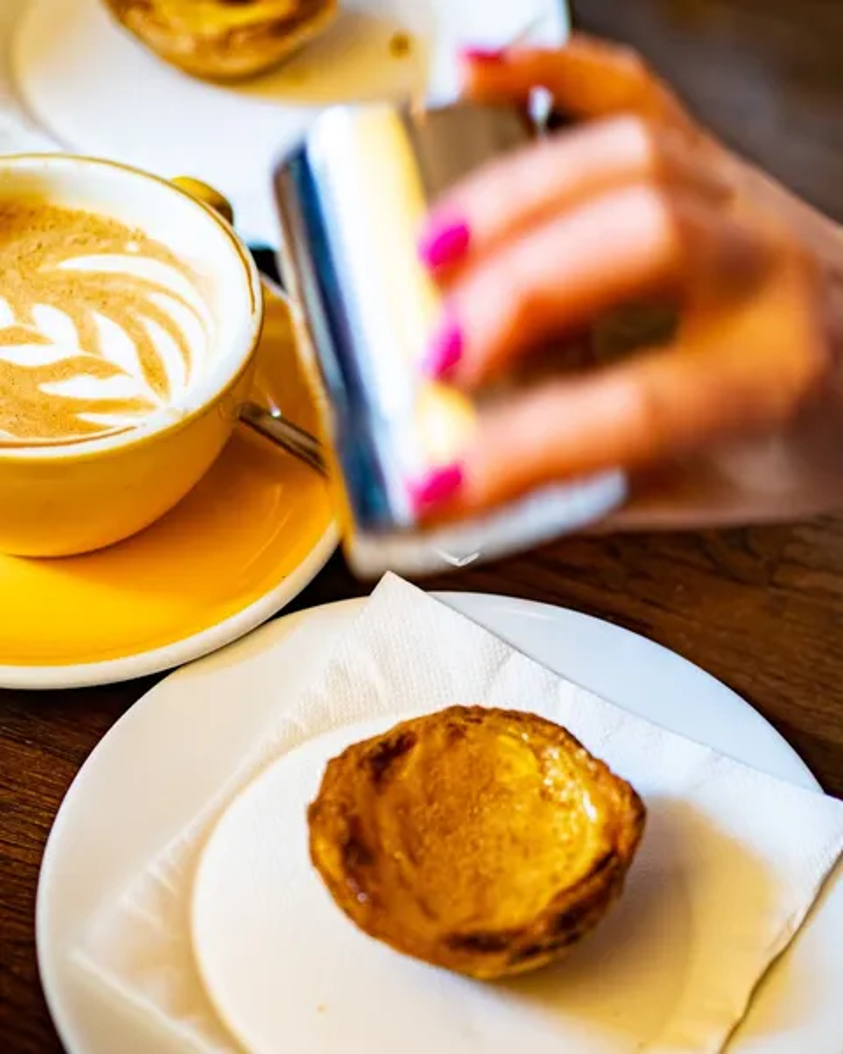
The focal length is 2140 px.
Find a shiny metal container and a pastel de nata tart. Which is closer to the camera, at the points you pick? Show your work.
Shiny metal container: pixel (392, 327), depth ≈ 39.2 cm
Pastel de nata tart: pixel (473, 840), depth ≈ 50.4 cm
Depths: 39.2 < 50.4
Closer: shiny metal container
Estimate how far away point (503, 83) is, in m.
0.424
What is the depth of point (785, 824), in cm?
52.5
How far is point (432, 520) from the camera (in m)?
0.383
